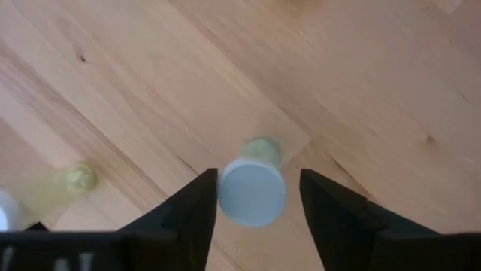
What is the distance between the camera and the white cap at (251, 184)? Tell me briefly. The distance between the lens and the white cap at (251, 184) is 4 in.
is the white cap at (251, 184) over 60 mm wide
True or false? false
